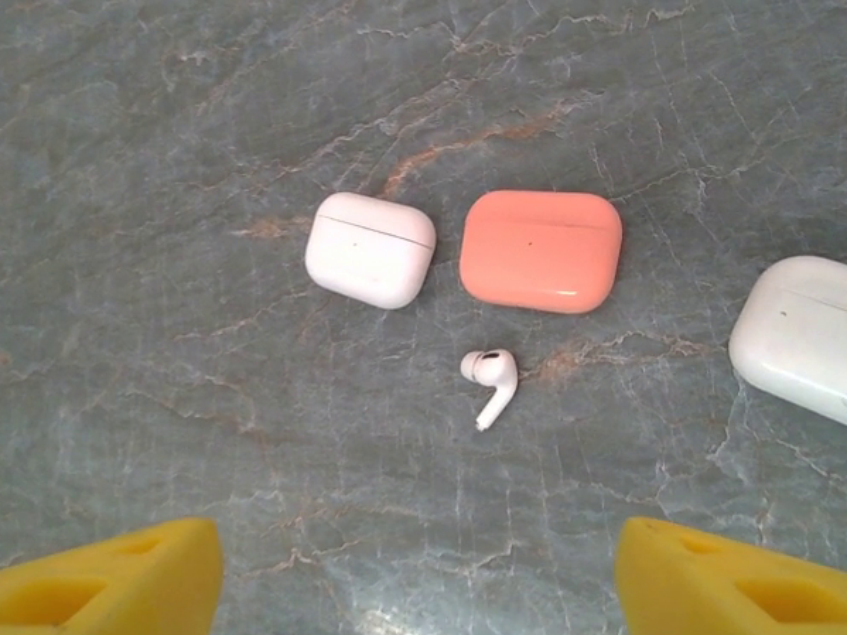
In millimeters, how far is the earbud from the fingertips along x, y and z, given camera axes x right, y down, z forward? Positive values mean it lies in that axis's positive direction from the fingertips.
28, -22, 121

